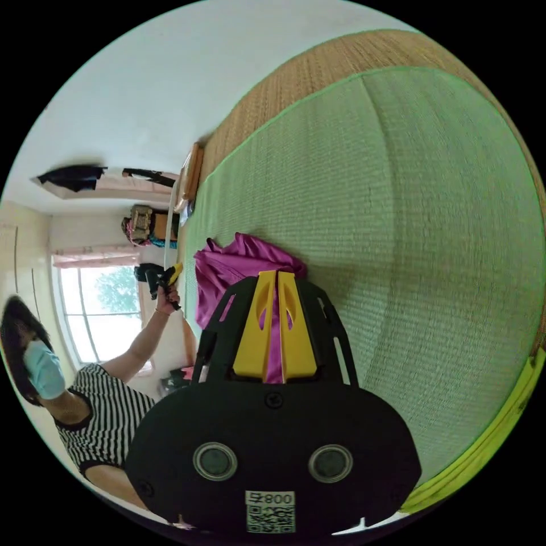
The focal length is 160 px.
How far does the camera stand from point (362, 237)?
20.1 centimetres

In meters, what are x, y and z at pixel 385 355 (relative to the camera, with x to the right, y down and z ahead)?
(0.148, 0.102, 0.169)

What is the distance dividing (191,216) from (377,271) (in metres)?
1.116

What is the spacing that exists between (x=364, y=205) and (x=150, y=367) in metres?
5.756

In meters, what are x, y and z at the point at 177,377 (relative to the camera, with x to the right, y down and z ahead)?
(-2.959, 2.962, 3.711)

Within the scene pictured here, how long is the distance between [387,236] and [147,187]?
2.917 m

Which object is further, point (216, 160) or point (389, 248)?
point (216, 160)

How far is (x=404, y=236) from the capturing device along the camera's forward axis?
15.7 cm

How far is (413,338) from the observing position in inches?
5.77

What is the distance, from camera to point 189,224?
3.301ft

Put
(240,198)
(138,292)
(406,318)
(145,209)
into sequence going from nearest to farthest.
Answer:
(406,318), (240,198), (145,209), (138,292)

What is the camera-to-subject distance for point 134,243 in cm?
226.1

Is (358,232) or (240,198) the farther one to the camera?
(240,198)

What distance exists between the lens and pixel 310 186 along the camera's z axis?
266mm

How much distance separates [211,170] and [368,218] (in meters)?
0.827

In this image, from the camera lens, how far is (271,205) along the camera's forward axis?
0.354 metres

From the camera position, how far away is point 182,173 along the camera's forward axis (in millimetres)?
1054

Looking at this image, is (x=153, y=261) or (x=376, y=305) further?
(x=153, y=261)

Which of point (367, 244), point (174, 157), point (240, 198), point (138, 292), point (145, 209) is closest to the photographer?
point (367, 244)

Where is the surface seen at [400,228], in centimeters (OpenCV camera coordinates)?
(15.9, -6.4, 15.9)

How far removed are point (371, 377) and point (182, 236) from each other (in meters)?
1.437

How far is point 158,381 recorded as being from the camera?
11.823 ft

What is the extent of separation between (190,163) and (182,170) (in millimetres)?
419
